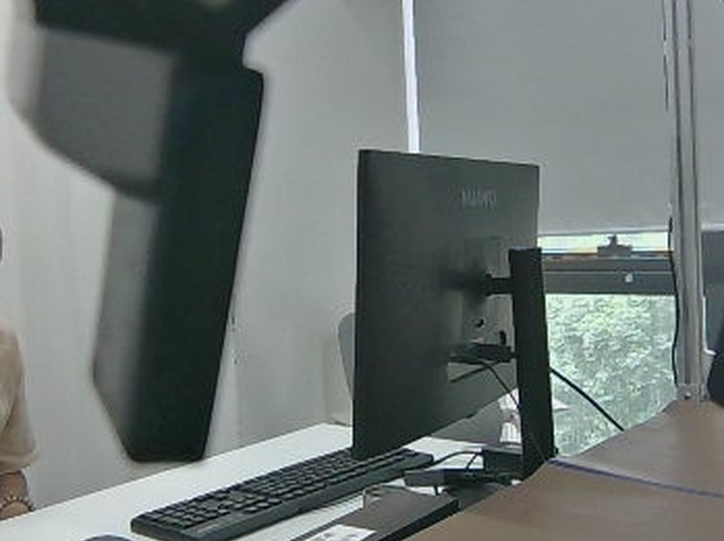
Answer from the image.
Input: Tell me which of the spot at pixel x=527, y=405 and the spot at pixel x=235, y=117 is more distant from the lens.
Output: the spot at pixel x=527, y=405
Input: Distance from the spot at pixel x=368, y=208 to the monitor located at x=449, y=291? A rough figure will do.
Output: 8 inches
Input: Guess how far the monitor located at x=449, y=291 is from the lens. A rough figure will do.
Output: 44 inches
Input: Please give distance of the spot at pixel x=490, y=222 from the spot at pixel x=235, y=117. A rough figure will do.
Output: 45 inches
